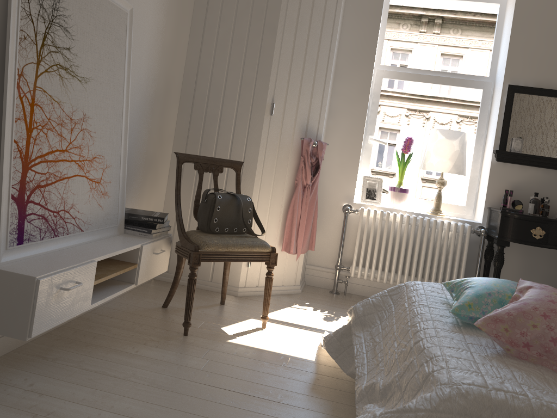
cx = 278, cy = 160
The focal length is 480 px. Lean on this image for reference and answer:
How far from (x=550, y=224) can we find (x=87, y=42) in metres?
2.92

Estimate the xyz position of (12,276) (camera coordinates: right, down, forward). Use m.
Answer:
(-0.87, 0.38, 1.56)

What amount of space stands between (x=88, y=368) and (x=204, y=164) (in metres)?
1.32

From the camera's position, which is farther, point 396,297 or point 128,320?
point 128,320

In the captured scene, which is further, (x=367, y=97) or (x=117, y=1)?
(x=367, y=97)

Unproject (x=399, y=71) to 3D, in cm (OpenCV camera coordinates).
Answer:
(99, -74, 394)

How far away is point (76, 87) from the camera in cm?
202

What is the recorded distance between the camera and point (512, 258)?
351 centimetres

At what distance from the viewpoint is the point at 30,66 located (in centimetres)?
174

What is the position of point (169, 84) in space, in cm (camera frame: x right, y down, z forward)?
(-70, -49, 311)

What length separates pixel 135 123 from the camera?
274 cm

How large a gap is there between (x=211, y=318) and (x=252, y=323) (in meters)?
0.23

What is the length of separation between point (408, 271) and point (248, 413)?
6.61 ft

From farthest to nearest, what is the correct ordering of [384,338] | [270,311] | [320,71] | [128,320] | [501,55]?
[501,55], [320,71], [270,311], [128,320], [384,338]

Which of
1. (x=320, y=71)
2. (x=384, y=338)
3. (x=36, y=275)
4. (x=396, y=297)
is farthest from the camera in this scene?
(x=320, y=71)

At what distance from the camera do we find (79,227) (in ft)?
6.81

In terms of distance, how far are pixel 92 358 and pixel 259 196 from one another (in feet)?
4.94

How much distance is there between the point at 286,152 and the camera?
3321mm

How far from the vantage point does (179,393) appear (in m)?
1.83

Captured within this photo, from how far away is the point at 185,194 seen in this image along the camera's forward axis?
328 centimetres

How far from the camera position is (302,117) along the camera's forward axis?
3.37 m

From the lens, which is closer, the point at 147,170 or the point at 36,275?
the point at 36,275

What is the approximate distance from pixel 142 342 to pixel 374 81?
2.69 meters
